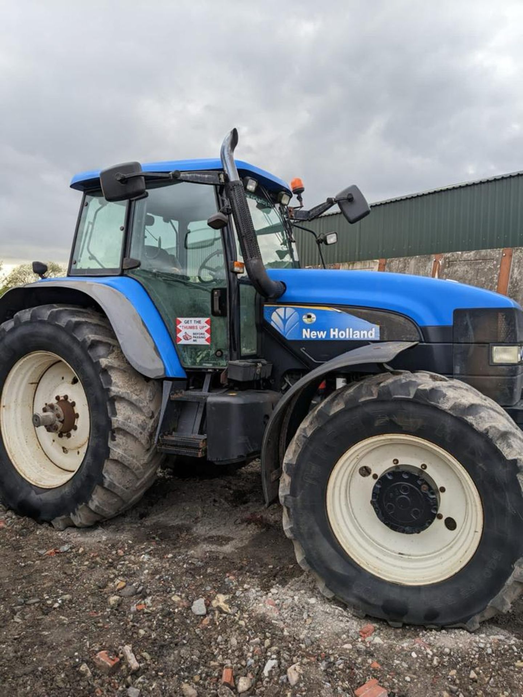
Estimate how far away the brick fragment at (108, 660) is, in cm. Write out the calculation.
Edges: (95, 654), (117, 668)
Real size ~ 10.5 cm
Size in the image = sqrt((117 - 95)**2 + (668 - 654)**2) = 26 px
Focal length ~ 490 px
Depth = focal length * real size / size in the image = 490 * 10.5 / 26 = 197.9 cm
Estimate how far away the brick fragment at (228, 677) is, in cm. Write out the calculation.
Edges: (229, 667), (231, 689)
Real size ~ 8.9 cm
Size in the image = sqrt((231 - 229)**2 + (689 - 667)**2) = 22 px
Depth = focal length * real size / size in the image = 490 * 8.9 / 22 = 198.2 cm
